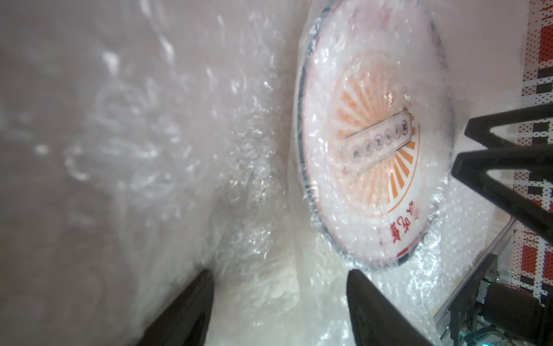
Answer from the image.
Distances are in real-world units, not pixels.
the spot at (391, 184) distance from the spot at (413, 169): 3.6 centimeters
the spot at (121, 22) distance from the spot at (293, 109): 7.4 centimeters
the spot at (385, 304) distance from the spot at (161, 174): 9.8 centimeters
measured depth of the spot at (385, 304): 7.0 centimeters
